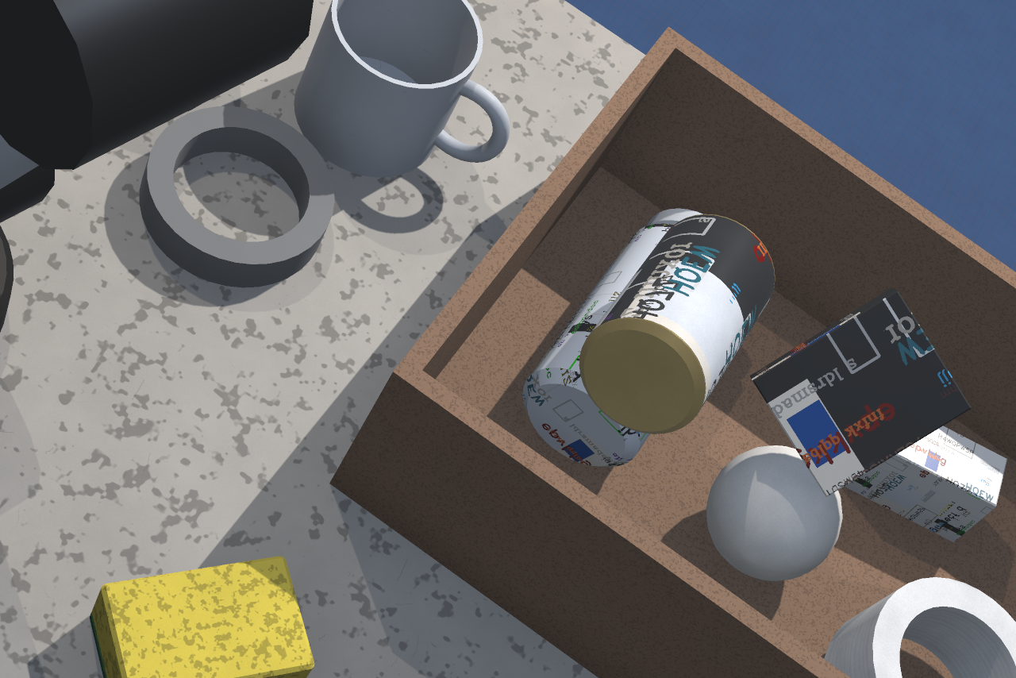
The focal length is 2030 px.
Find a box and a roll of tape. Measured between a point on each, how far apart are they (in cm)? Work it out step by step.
Box: at (860, 391), depth ≈ 104.1 cm
Roll of tape: at (216, 248), depth ≈ 108.5 cm
Difference in the image plane ≈ 34.6 cm
Depth difference = 108.5 - 104.1 = 4.4 cm
Distance = sqrt(difference in the image plane^2 + depth difference^2) = sqrt(34.6^2 + 4.4^2) = 34.9 cm
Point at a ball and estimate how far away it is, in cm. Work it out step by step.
Pixel: (771, 514)
Opposite edges: (723, 467), (820, 563)
Apparent size = sqrt((820 - 723)^2 + (563 - 467)^2) = 136 px
Physical size ≈ 7.2 cm
Depth = focal length * physical size / apparent size = 2030 * 7.2 / 136 = 107.5 cm
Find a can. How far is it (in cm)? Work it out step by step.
Pixel: (677, 325)
Opposite edges: (624, 288), (733, 357)
Apparent size = sqrt((733 - 624)^2 + (357 - 288)^2) = 129 px
Physical size ≈ 6.4 cm
Depth = focal length * physical size / apparent size = 2030 * 6.4 / 129 = 100.7 cm
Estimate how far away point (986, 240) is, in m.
2.276
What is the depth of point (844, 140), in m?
2.282
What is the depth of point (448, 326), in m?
0.991
